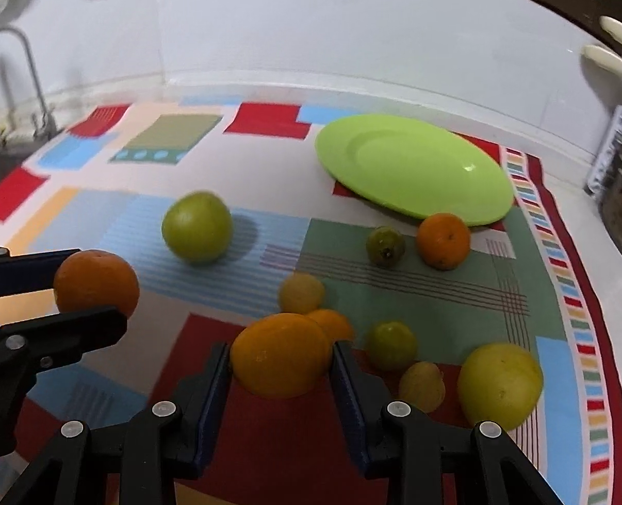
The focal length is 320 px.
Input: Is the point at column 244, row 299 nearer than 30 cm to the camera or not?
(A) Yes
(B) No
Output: (A)
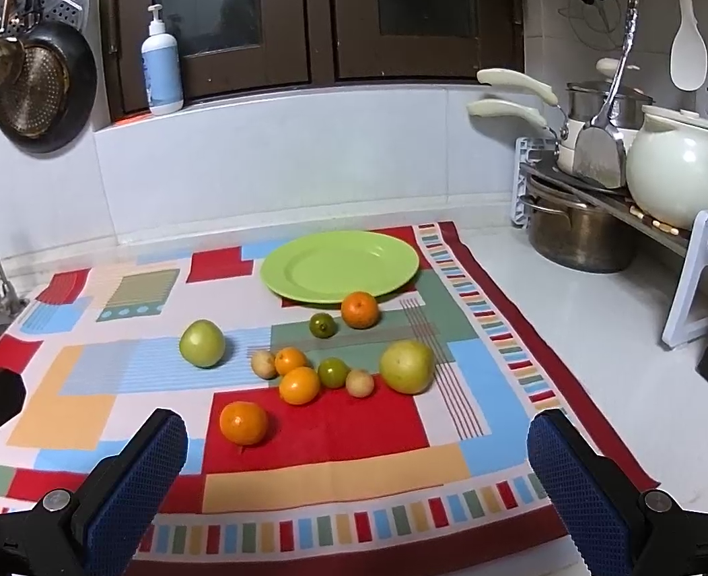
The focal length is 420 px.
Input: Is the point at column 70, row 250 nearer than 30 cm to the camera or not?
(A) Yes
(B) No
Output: (B)
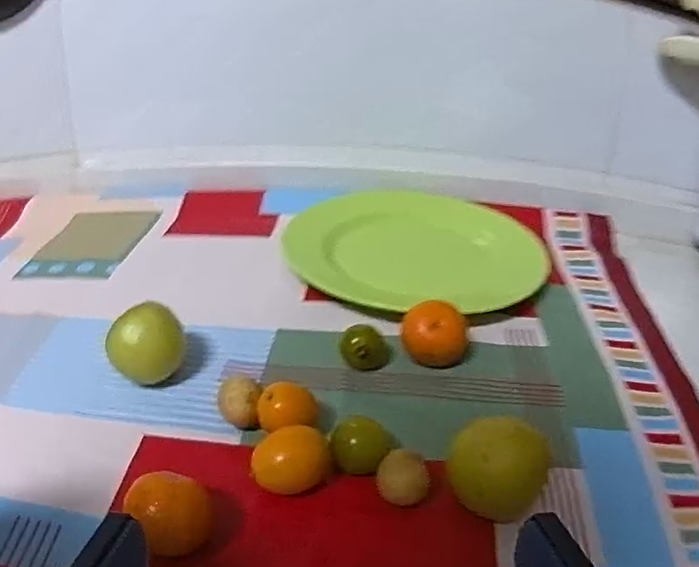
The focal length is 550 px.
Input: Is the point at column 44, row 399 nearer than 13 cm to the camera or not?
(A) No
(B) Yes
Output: (A)
